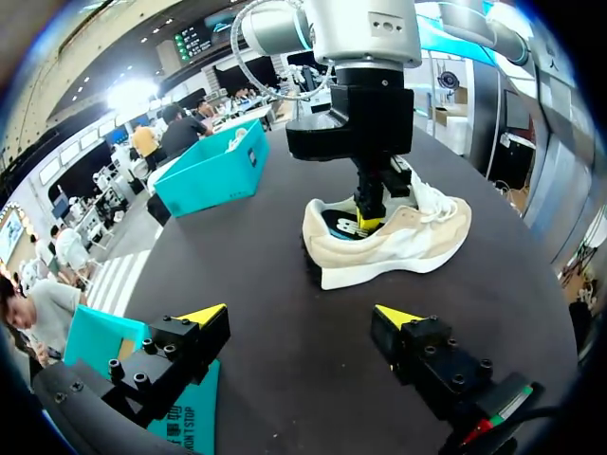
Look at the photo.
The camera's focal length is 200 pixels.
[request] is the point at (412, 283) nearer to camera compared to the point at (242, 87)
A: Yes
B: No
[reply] A
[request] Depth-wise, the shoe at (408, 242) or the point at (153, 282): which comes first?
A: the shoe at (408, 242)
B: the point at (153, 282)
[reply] A
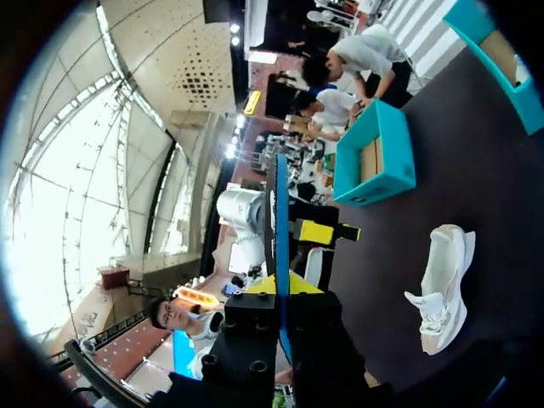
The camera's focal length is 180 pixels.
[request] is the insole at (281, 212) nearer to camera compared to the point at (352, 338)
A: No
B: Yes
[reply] B
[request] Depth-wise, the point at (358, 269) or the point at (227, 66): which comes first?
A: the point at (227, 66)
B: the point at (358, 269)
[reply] B
